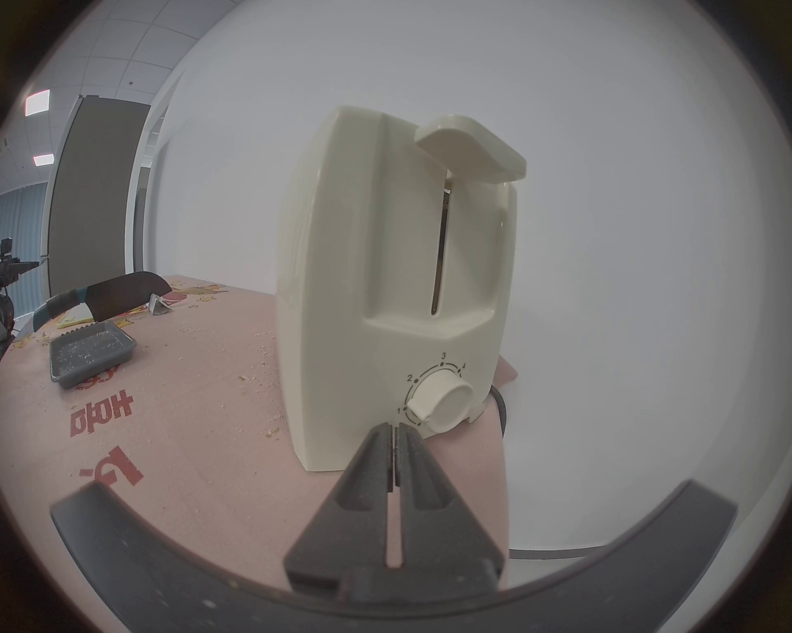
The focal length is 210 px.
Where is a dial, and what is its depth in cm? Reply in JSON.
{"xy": [437, 399], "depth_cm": 8.7}
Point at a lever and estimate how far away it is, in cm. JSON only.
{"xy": [471, 148], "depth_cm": 5.9}
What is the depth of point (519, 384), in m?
0.32
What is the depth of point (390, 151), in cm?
6.7
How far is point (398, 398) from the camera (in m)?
0.09
